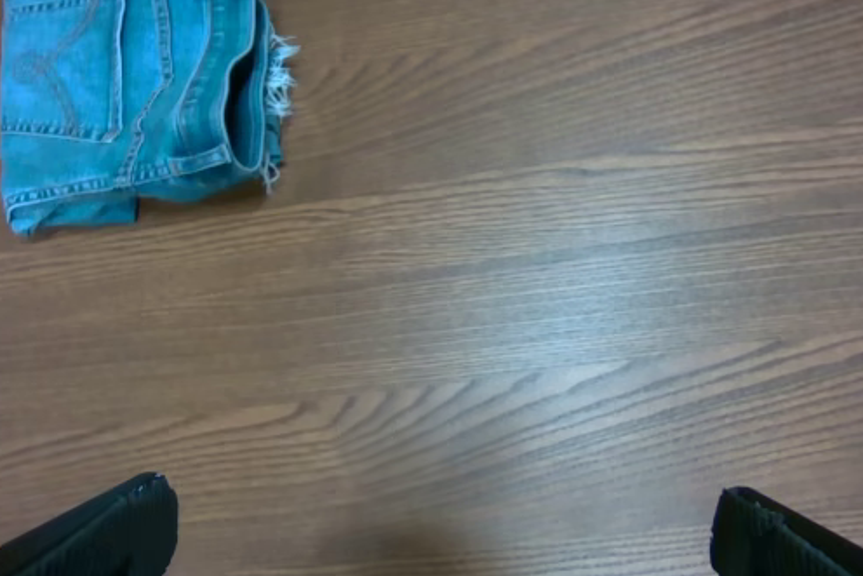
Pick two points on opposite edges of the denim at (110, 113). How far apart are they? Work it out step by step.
Real size ≈ 23.3 cm
Endpoints: (0, 113), (286, 113)
Size in the image = 286 − 0 = 286 px
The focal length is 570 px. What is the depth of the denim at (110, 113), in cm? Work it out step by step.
Depth = focal length × real size ÷ size in the image = 570 × 23.3 ÷ 286 = 46.4 cm
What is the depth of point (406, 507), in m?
0.417
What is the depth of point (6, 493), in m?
0.448
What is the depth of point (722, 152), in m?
0.442
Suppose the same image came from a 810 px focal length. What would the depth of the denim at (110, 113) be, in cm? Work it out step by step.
Depth = focal length × real size ÷ size in the image = 810 × 23.3 ÷ 286 = 66.0 cm
